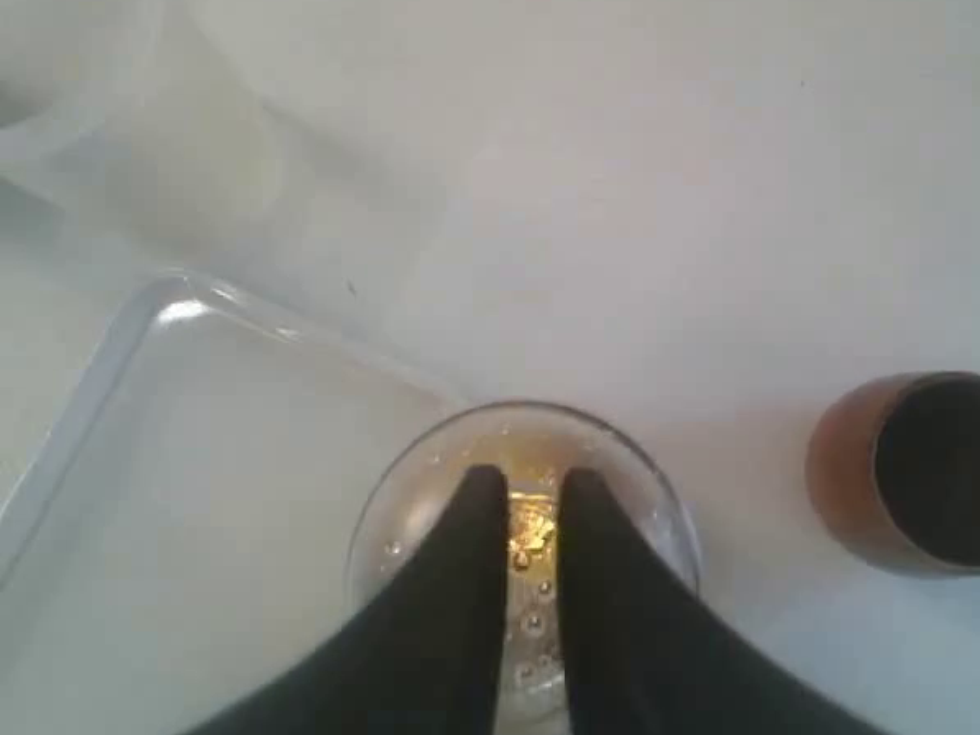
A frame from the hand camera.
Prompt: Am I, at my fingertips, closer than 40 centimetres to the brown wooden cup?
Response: Yes

